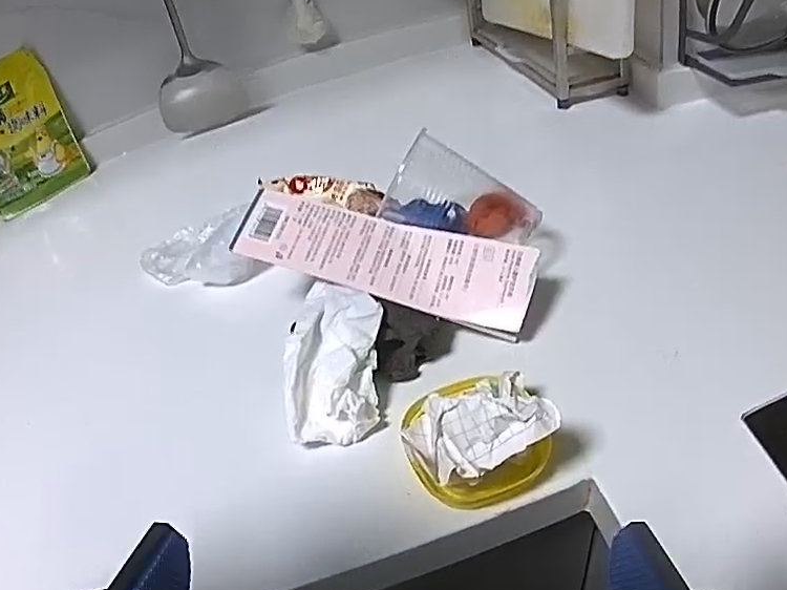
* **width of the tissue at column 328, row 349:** 50 millimeters
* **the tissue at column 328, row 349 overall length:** 94 millimeters
